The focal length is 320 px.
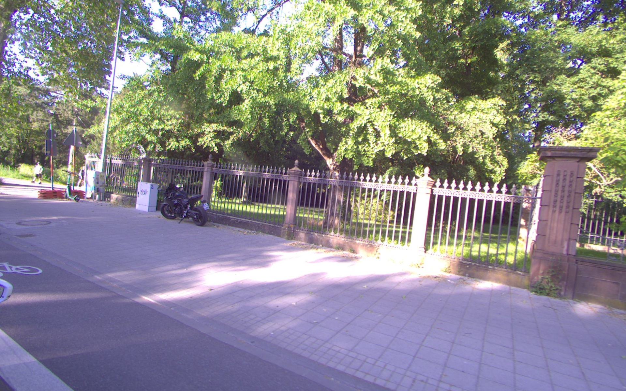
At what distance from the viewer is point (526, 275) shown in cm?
637

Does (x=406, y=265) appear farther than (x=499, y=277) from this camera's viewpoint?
Yes

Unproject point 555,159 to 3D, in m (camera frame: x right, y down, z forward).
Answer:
(4.58, -0.82, 6.11)

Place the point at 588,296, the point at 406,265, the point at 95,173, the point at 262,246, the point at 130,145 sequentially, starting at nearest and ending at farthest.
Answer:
the point at 588,296
the point at 406,265
the point at 262,246
the point at 95,173
the point at 130,145

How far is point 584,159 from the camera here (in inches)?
233

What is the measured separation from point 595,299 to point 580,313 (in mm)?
1049

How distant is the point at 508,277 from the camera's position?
6.53 meters

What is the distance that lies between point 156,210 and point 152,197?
0.53 metres

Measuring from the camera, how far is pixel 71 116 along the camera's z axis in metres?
61.1

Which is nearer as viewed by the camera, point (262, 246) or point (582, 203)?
point (582, 203)

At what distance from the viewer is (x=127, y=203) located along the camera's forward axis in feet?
44.4

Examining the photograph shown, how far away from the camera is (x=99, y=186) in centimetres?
1424

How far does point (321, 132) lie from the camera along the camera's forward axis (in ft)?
37.0

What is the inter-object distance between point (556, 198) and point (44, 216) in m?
13.0

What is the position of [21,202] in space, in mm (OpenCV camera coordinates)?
(-10867, -49, 11920)

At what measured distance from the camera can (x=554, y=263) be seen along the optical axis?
6.01 meters

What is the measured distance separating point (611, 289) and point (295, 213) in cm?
697

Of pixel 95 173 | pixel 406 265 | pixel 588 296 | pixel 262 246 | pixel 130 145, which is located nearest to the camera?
pixel 588 296

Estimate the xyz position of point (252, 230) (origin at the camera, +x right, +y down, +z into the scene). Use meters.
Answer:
(-1.93, 0.79, 10.00)

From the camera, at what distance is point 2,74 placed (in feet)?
60.6

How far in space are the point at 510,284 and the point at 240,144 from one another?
23.8m

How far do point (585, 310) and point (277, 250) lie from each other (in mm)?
5925

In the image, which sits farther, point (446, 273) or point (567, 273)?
point (446, 273)
